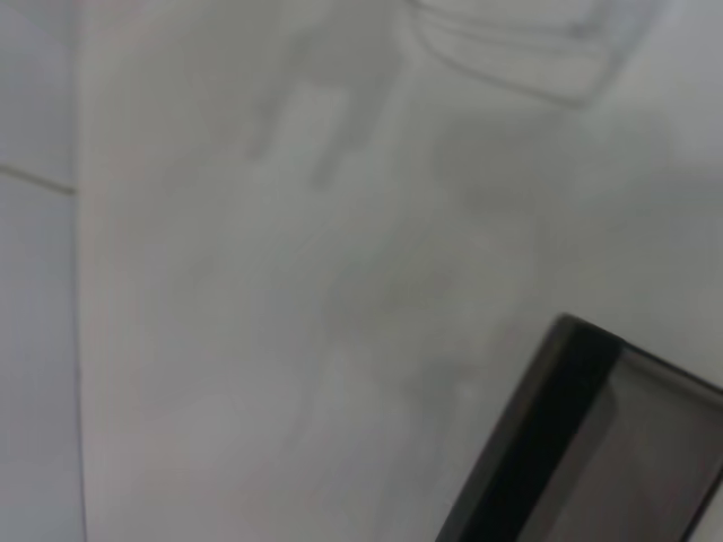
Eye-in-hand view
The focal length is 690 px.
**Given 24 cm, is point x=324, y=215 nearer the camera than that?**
nope

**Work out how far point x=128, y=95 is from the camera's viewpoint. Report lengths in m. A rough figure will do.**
Point x=128, y=95 sits about 0.52 m away.

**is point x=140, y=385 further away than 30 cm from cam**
yep

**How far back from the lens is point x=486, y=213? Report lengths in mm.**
It's roughly 353 mm from the lens.

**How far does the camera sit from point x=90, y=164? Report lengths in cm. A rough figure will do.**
Maybe 53 cm.

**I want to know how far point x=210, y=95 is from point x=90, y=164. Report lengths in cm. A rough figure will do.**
Roughly 12 cm.

